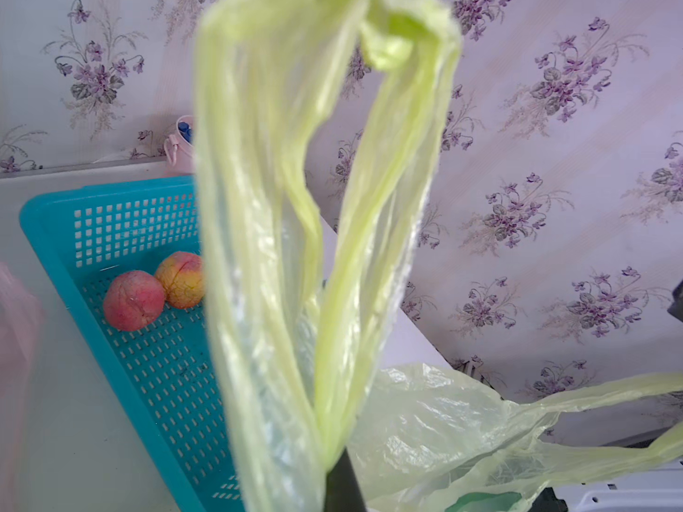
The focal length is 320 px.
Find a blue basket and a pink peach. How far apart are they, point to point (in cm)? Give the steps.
Blue basket: at (107, 230), depth ≈ 37.7 cm
Pink peach: at (135, 296), depth ≈ 34.7 cm
Difference across the image ≈ 8.8 cm
Depth difference = 37.7 − 34.7 = 3.0 cm
Distance = √(difference across the image² + depth difference²) = √(8.8² + 3.0²) = 9.3 cm
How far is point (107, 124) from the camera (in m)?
0.493
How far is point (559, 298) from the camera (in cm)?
64.6
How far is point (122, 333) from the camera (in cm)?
37.3
